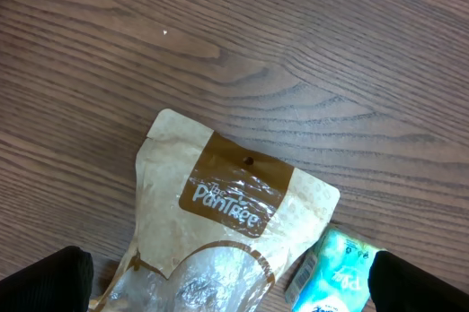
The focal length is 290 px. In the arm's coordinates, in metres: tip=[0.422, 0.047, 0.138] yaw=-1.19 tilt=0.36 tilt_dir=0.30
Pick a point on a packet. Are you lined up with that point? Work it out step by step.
Packet: at (234, 210)
Spot straight below the gripper: (222, 190)
Error right in the picture ~ 0.009 m
Error up in the picture ~ -0.015 m
Picture right, in the arm's axes = (cos(yaw), sin(yaw)) = (cos(-1.19), sin(-1.19)) = (0.372, -0.928)
Picture up, in the arm's axes = (-sin(yaw), cos(yaw)) = (0.928, 0.372)
Move = error right * picture right + error up * picture up = 0.009 * (0.372, -0.928) + (-0.015) * (0.928, 0.372) = (-0.011, -0.014) m
Goal = tip + move = (0.422, 0.047) + (-0.011, -0.014) = (0.411, 0.033) m
Length of the move = sqrt((-0.011)**2 + (-0.014)**2) = 0.018 m
Lined up (within 0.02 m)? 0.018 < 0.02, so yes
